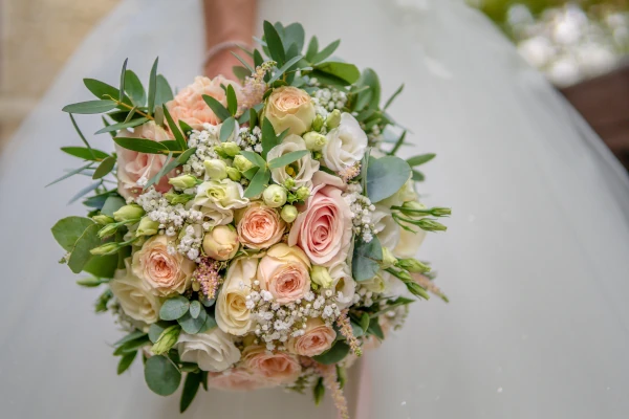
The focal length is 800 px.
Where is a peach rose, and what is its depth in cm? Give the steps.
Position in the image: (323, 227)
Opposite edges: (319, 264), (328, 186)
Apparent size = sqrt((328 - 319)^2 + (264 - 186)^2) = 79 px
Real size ≈ 5.5 cm
Distance = focal length * real size / apparent size = 800 * 5.5 / 79 = 55.7 cm
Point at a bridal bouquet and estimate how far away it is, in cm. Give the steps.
Position in the image: (251, 220)
Opposite edges: (59, 239), (449, 211)
Apparent size = sqrt((449 - 59)^2 + (239 - 211)^2) = 391 px
Real size ≈ 28.5 cm
Distance = focal length * real size / apparent size = 800 * 28.5 / 391 = 58.3 cm
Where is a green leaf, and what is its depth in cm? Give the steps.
Position in the image: (153, 86)
Opposite edges: (150, 114), (157, 57)
Apparent size = sqrt((157 - 150)^2 + (114 - 57)^2) = 57 px
Real size ≈ 4.3 cm
Distance = focal length * real size / apparent size = 800 * 4.3 / 57 = 60.4 cm
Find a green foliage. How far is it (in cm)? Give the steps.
Position in the image: (161, 375)
Opposite edges: (151, 356), (172, 393)
Apparent size = sqrt((172 - 151)^2 + (393 - 356)^2) = 43 px
Real size ≈ 3.1 cm
Distance = focal length * real size / apparent size = 800 * 3.1 / 43 = 57.7 cm
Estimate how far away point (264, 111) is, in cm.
59.1
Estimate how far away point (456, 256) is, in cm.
73.7
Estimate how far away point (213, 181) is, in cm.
56.5
